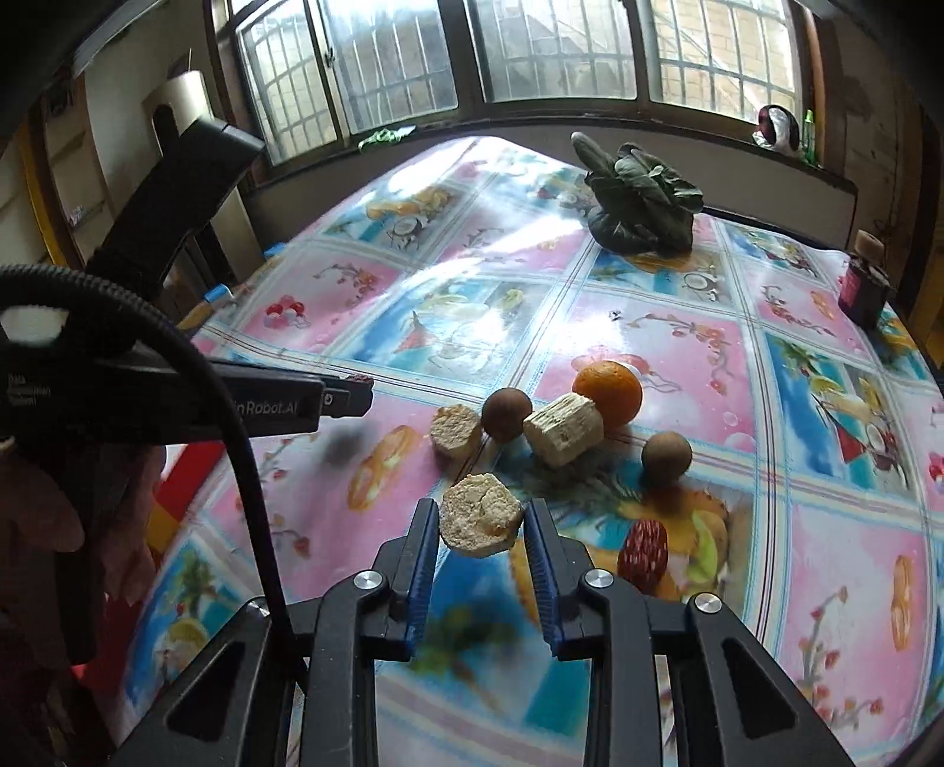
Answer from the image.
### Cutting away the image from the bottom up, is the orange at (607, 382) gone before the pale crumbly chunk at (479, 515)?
no

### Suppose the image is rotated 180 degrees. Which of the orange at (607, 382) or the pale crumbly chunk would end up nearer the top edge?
the pale crumbly chunk

